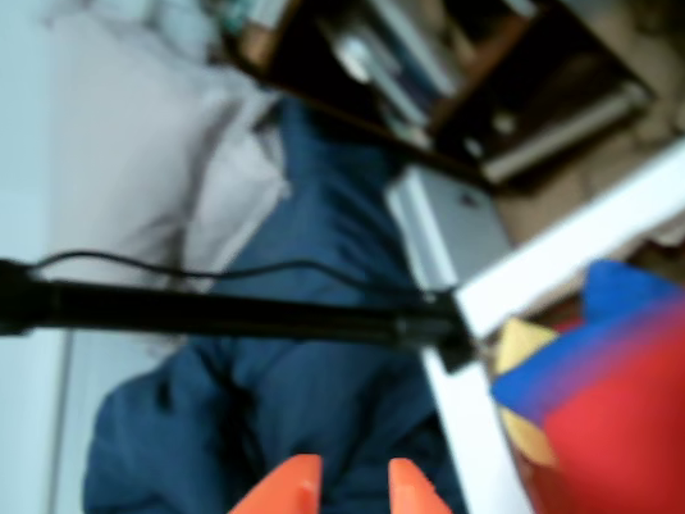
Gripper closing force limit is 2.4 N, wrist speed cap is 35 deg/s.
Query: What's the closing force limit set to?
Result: 2.4 N
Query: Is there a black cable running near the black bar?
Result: Yes, a thin black cable runs alongside the bar.
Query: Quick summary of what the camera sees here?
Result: A blurry, tilted view of a bed with dark blue bedding and pale pillows, a black bar across the front, a dark wooden shelf behind, and a red, blue and yellow object at the right.
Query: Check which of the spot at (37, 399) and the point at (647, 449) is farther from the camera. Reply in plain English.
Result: Comparing how far the spot at (37, 399) and the point at (647, 449) are from the camera, the farther is the spot at (37, 399).
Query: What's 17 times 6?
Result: 102
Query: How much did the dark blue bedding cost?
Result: Can't tell from a photo.
